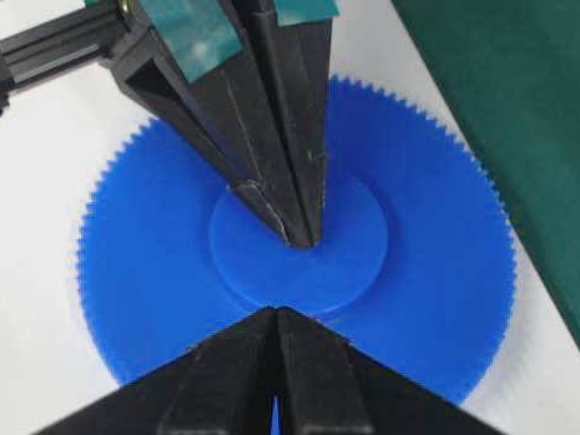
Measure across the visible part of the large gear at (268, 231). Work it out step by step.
True size ≈ 15.5 cm
Opposite edges: (84, 220), (513, 246)
Size in pixels = √((513 − 84)² + (246 − 220)²) = 430 px
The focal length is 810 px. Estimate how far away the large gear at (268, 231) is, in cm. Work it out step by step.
Depth = focal length × true size / size in pixels = 810 × 15.5 / 430 = 29.2 cm
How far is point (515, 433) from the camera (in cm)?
27.8
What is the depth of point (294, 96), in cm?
22.3
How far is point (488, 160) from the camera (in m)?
0.348
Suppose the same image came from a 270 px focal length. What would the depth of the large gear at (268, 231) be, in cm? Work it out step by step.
Depth = focal length × true size / size in pixels = 270 × 15.5 / 430 = 9.7 cm
